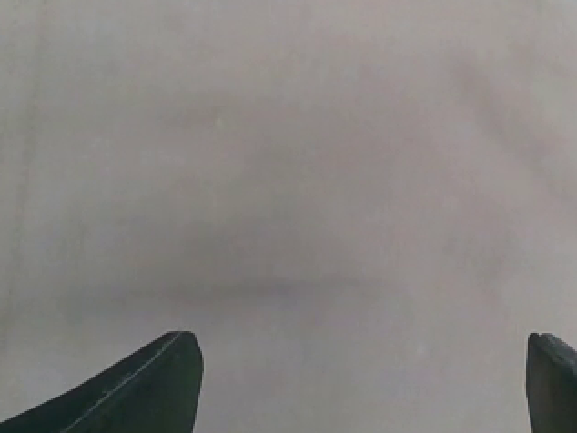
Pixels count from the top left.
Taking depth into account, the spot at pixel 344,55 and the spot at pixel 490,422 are 13 centimeters apart.
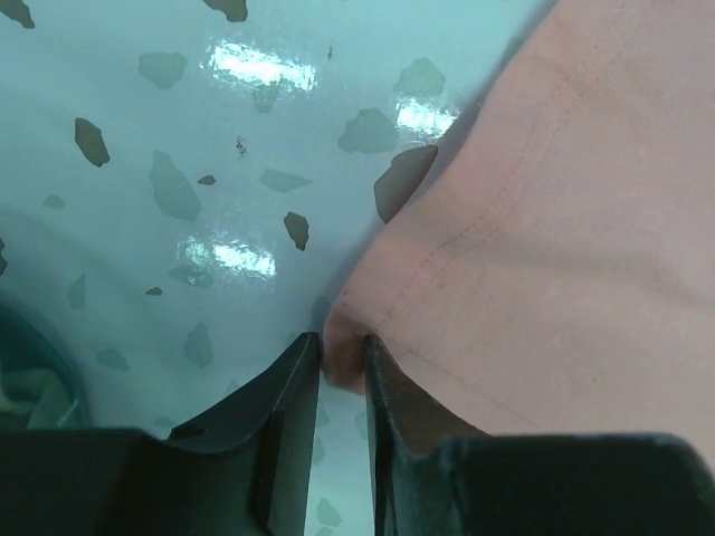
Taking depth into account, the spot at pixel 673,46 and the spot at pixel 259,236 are 13 centimeters apart.
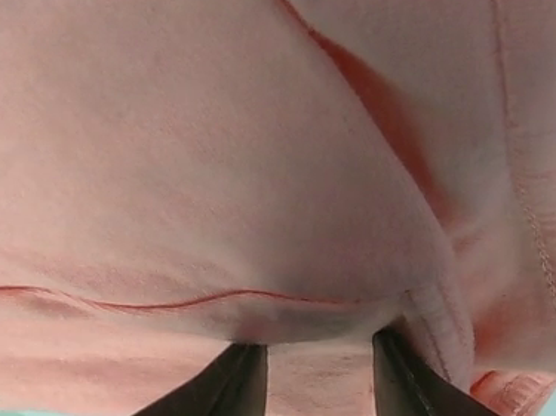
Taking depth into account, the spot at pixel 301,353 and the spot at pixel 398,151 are 6 centimeters apart.
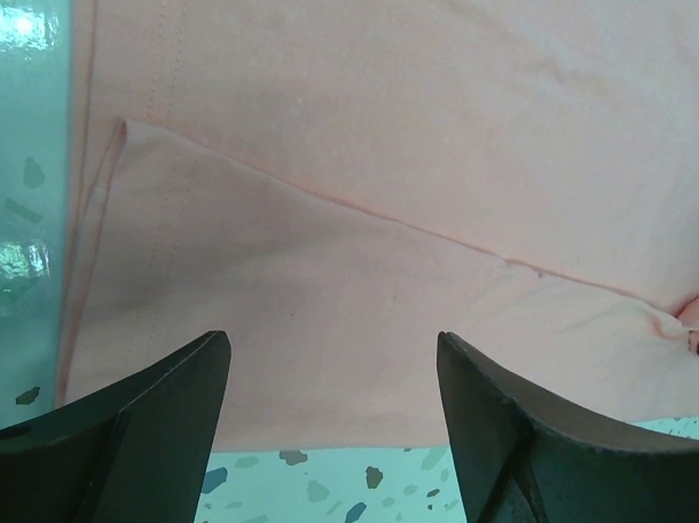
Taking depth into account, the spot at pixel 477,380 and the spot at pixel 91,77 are 15 centimeters apart.
